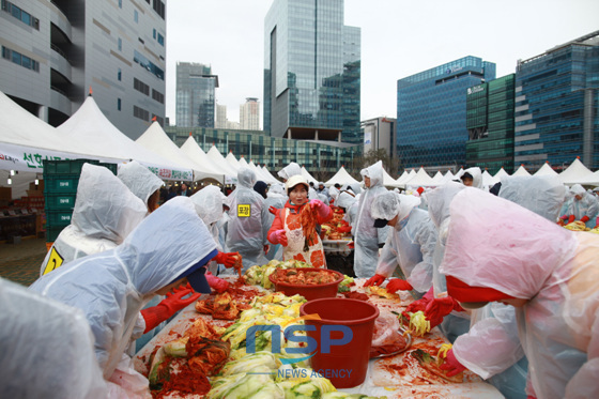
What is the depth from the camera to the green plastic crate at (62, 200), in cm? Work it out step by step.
Edge pixels: (44, 201), (75, 201)
Real span parallel to the image plane ≈ 36.0 cm
Apparent span = 75 - 44 = 31 px
Focal length ≈ 340 px
Distance from the camera = focal length · real span / apparent span = 340 · 36.0 / 31 = 394.8 cm
